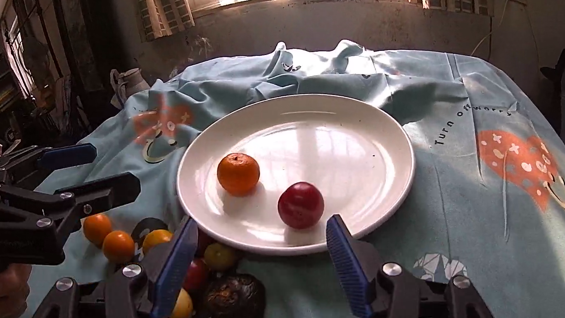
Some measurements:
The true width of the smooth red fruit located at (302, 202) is 3.7 centimetres.
